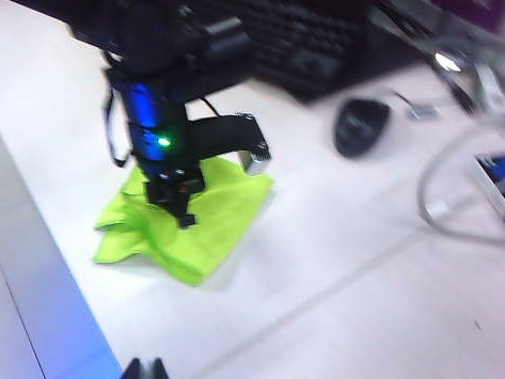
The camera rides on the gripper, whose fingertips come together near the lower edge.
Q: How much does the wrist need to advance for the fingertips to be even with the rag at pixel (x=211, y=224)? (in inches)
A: 14 inches
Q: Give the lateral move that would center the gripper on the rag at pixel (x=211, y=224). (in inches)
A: Right: 1 inch
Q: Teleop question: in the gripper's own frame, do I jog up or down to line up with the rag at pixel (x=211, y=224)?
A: Down
